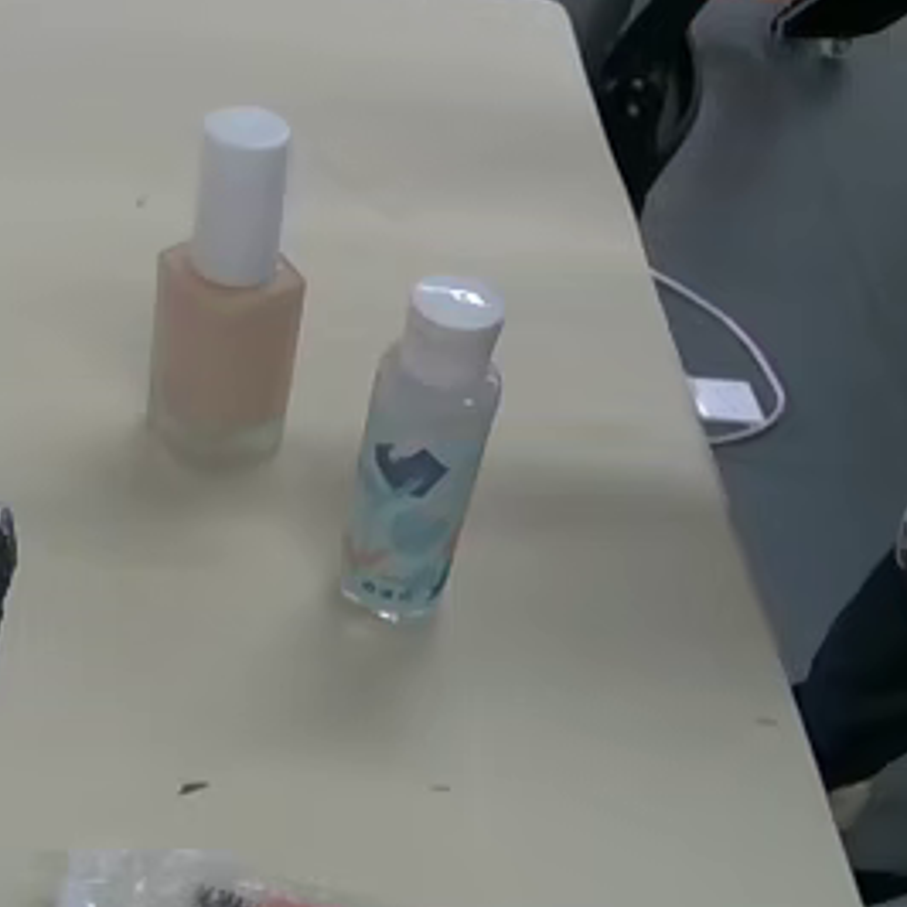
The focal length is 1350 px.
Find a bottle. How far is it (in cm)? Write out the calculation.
Location: (434, 393)
Edges: (367, 433), (478, 465)
Size in the image = sqrt((478 - 367)^2 + (465 - 433)^2) = 116 px
Real size: about 2.9 cm
Depth = focal length * real size / size in the image = 1350 * 2.9 / 116 = 33.8 cm
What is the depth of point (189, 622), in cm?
36.5
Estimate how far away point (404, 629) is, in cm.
37.3
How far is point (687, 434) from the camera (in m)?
0.45
